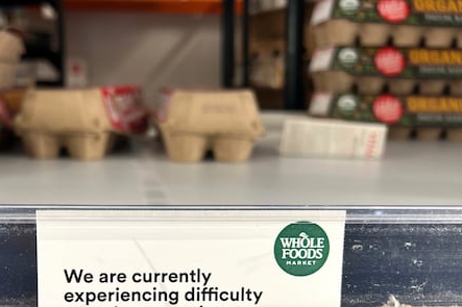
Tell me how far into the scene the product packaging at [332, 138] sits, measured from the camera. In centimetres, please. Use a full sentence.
The distance between the lens and the product packaging at [332, 138] is 97.3 cm.

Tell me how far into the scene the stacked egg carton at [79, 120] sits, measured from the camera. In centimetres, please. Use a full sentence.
The distance between the lens and the stacked egg carton at [79, 120] is 93.5 cm.

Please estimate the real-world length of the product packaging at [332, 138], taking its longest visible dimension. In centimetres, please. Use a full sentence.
The overall length of the product packaging at [332, 138] works out to 10.7 cm.

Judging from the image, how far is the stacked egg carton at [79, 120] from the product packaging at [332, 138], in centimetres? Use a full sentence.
Between the stacked egg carton at [79, 120] and the product packaging at [332, 138], the distance is 26.1 cm.

